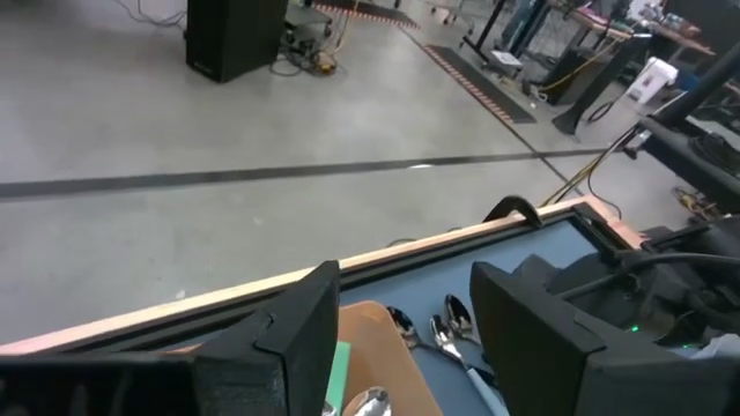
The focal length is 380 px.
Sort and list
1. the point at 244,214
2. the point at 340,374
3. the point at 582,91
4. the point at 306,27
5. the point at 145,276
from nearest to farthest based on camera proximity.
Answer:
the point at 340,374
the point at 145,276
the point at 244,214
the point at 306,27
the point at 582,91

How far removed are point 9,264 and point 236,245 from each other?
25.77 inches

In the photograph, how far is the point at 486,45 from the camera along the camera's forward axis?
168.92 inches

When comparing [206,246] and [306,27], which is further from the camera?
[306,27]

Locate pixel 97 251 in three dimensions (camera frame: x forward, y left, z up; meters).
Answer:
(1.238, 0.920, -0.133)

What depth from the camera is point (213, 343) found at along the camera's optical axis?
61 mm

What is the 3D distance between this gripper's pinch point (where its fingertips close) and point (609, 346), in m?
0.057

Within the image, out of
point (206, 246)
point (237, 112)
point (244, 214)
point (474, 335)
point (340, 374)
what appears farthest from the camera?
point (237, 112)

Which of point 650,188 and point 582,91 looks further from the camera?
point 582,91

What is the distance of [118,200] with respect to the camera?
4.602ft

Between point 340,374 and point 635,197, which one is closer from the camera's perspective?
point 340,374

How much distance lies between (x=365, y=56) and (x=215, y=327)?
318.5 centimetres

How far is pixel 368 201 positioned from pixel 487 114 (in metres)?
1.860

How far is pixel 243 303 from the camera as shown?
0.367m

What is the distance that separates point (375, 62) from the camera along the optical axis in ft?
10.308

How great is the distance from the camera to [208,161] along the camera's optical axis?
1709 mm

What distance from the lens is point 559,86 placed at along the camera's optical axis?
3.942m

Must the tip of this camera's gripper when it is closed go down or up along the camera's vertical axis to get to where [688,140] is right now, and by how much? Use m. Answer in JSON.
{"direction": "up", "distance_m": 0.193}

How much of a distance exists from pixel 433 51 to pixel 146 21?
102.85 inches

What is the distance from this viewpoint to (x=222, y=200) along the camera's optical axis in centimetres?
157.5

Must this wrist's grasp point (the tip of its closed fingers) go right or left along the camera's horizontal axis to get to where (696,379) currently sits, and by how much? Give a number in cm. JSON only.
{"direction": "right", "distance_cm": 2.5}

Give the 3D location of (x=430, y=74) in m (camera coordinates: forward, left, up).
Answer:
(3.418, -0.527, 1.255)

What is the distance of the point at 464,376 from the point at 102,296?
1189 millimetres

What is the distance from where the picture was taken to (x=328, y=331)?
88 mm

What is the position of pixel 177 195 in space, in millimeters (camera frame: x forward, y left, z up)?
(1511, 794, 64)

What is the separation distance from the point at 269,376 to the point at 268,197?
1688 millimetres

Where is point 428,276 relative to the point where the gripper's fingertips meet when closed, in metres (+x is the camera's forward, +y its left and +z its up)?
(0.386, -0.063, -0.067)
